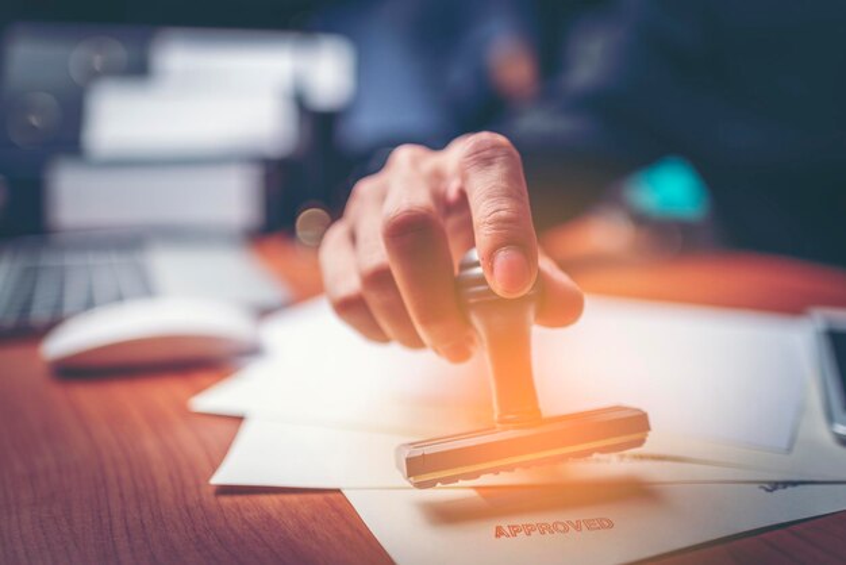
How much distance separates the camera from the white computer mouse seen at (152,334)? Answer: It's 20.4 inches away.
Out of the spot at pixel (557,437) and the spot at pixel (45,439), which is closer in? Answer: The spot at pixel (557,437), it seems.
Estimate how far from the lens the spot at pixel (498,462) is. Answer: Approximately 14.7 inches.
